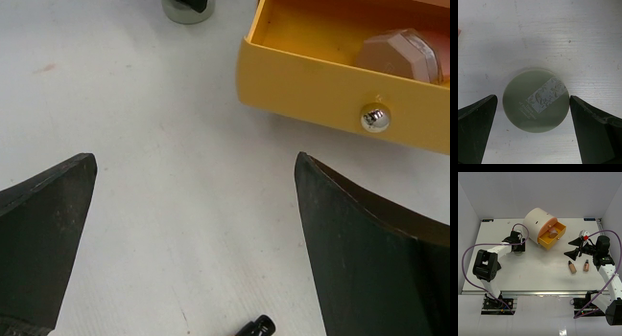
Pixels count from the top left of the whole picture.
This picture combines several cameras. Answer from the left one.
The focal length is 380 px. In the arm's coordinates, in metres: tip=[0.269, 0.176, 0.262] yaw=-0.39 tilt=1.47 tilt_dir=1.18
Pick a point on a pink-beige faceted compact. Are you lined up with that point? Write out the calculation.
Pink-beige faceted compact: pixel (411, 55)
Going straight down, the gripper lands at: (199, 281)
Gap right in the picture ≈ 0.161 m
Gap up in the picture ≈ 0.132 m
Picture right, in the arm's axes = (cos(yaw), sin(yaw)) = (cos(-0.39), sin(-0.39)) = (0.925, -0.380)
Picture up, in the arm's axes = (-sin(yaw), cos(yaw)) = (0.380, 0.925)
Move = gap right × picture right + gap up × picture up = 0.161 × (0.925, -0.380) + 0.132 × (0.380, 0.925) = (0.199, 0.061) m
Goal = tip + move = (0.269, 0.176) + (0.199, 0.061) = (0.468, 0.237) m
Length of the move = √(0.199² + 0.061²) = 0.208 m
Lined up (within 0.02 m)? 0.208 ≥ 0.02, so no
